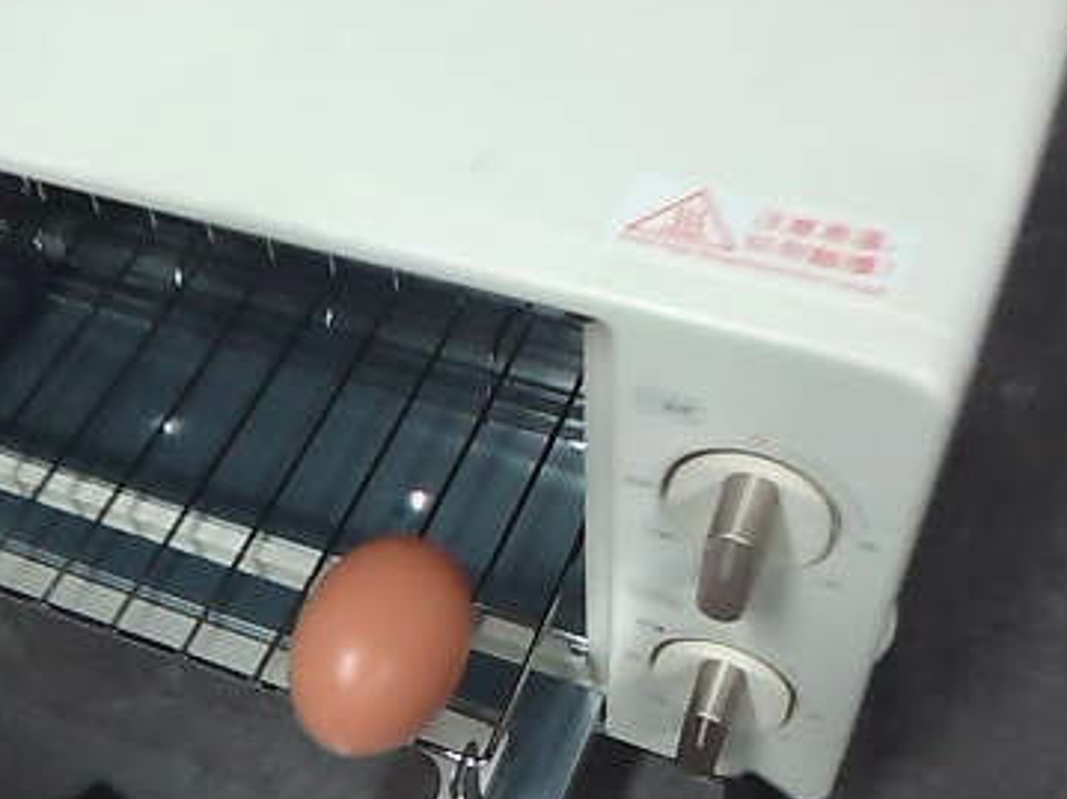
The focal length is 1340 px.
Query: Between the warning sticker located at (699, 221) and the egg located at (381, 637), how far is it in inches?
Result: 4.5 inches
Query: Tell me if the egg located at (381, 637) is wider than 0.7 inches.
Result: yes
Query: Let me know the depth of the egg located at (381, 637). I need it in inches.
Result: 11.9 inches
Query: The warning sticker located at (699, 221) is how far from the camera in inches?
Result: 10.1 inches
